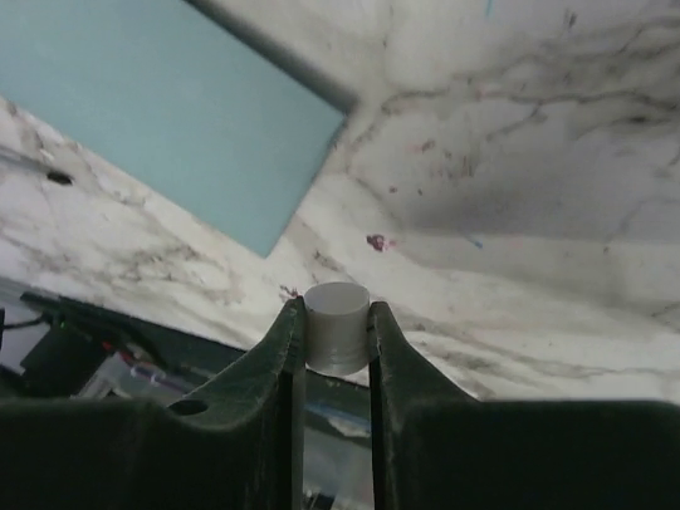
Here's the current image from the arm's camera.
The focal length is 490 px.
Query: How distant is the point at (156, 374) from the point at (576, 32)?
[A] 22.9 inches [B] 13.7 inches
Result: [A] 22.9 inches
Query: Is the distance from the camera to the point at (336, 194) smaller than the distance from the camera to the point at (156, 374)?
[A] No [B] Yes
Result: [B] Yes
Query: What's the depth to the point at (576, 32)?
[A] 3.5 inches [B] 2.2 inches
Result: [A] 3.5 inches
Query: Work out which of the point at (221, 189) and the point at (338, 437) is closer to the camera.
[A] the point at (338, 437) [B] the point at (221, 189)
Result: [B] the point at (221, 189)
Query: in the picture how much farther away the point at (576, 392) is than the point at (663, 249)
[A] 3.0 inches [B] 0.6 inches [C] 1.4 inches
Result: [A] 3.0 inches
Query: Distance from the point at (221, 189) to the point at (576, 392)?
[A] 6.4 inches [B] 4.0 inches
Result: [A] 6.4 inches
